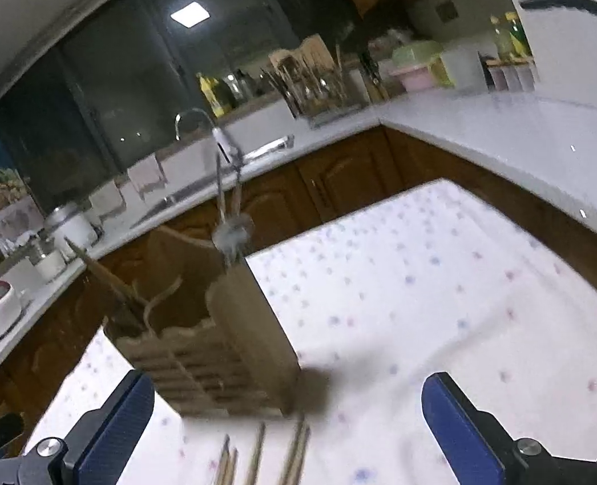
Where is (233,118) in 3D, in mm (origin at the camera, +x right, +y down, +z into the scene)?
(-327, -645, 1719)

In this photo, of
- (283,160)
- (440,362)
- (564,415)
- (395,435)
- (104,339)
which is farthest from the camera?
(283,160)

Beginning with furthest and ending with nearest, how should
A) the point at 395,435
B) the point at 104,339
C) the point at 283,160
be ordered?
1. the point at 283,160
2. the point at 104,339
3. the point at 395,435

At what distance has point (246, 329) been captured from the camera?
0.888 feet

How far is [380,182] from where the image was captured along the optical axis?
131.9 centimetres

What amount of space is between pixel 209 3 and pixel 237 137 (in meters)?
0.872

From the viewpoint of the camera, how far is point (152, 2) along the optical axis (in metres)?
1.614

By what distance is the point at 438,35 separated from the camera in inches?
56.30

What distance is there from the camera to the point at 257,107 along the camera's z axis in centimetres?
170.7

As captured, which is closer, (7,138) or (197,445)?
(197,445)

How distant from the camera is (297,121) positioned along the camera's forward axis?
1718mm

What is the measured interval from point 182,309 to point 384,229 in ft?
1.098

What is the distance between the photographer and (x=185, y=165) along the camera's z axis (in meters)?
1.827

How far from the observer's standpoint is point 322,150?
1.277 meters

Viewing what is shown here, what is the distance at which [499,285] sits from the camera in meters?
0.304

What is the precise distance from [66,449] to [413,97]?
1522 mm

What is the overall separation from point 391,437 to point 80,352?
140.6 centimetres

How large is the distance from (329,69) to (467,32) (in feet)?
2.148

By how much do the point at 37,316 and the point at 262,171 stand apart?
3.397 feet

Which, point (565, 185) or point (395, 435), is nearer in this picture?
point (395, 435)

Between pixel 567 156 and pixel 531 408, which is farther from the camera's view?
pixel 567 156

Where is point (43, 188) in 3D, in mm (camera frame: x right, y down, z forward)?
(-1801, -435, 2001)

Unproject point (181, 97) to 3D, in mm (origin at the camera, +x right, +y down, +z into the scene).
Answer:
(-661, -853, 1837)
